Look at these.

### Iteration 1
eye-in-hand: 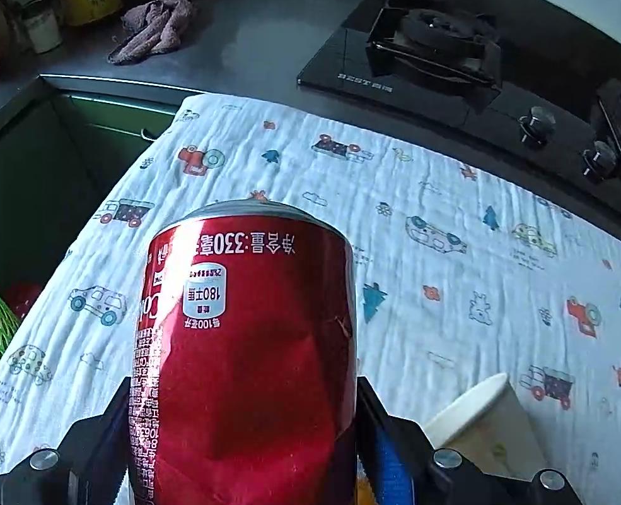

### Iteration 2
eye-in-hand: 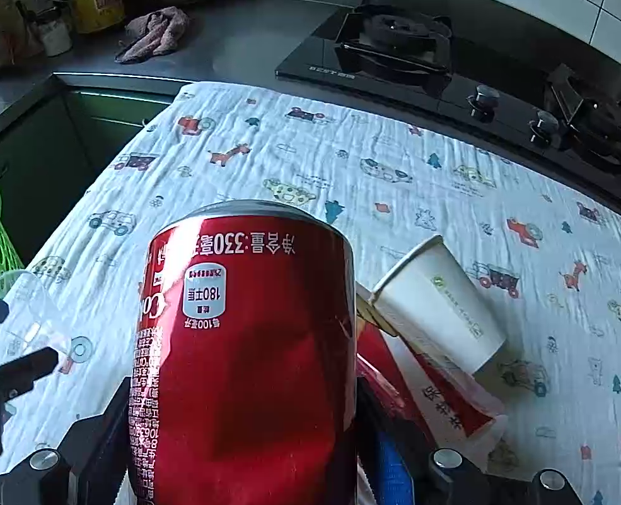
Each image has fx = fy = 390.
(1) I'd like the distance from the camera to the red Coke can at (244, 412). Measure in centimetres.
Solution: 7.6 cm
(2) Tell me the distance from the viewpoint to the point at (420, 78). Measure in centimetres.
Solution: 57.0 cm
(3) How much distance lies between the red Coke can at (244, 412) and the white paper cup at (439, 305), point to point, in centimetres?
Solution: 17.8 cm
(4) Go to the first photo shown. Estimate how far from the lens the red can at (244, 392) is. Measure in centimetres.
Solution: 7.8 cm
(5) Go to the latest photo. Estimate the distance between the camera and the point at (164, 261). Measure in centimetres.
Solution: 9.2 cm
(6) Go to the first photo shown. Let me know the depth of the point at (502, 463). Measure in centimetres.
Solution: 15.9 cm
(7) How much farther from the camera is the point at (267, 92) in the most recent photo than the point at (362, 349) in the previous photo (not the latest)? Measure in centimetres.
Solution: 22.4 cm
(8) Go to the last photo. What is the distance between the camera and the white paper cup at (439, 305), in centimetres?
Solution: 22.8 cm
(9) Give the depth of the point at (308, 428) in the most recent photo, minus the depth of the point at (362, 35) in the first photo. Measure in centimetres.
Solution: -46.4 cm
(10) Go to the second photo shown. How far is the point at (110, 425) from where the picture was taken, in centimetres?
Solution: 8.0 cm
